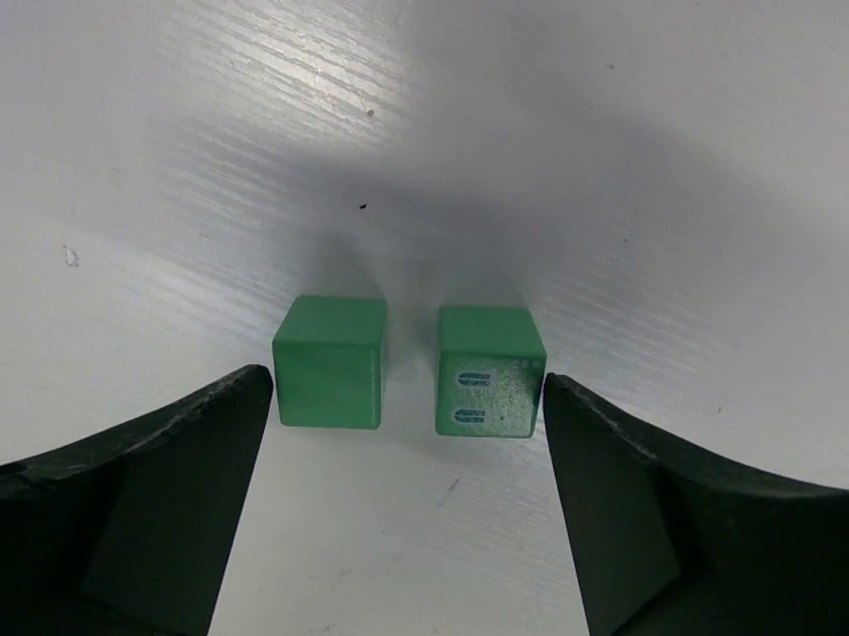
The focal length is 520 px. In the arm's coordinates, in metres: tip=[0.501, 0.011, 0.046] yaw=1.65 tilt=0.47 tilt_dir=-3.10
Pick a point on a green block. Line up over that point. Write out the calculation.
Green block: pixel (328, 347)
Going straight down, the gripper lands at: (405, 341)
Offset right in the image ≈ -0.020 m
Offset up in the image ≈ 0.013 m
Image right, in the arm's axes = (cos(yaw), sin(yaw)) = (cos(1.65), sin(1.65)) = (-0.079, 0.997)
Image up, in the arm's axes = (-sin(yaw), cos(yaw)) = (-0.997, -0.079)
Move = offset right × image right + offset up × image up = -0.020 × (-0.079, 0.997) + 0.013 × (-0.997, -0.079) = (-0.011, -0.021) m
Goal = tip + move = (0.501, 0.011) + (-0.011, -0.021) = (0.490, -0.010) m
Length of the move = √((-0.011)² + (-0.021)²) = 0.024 m
Lined up to begin with (within 0.02 m)? 0.024 ≥ 0.02, so no
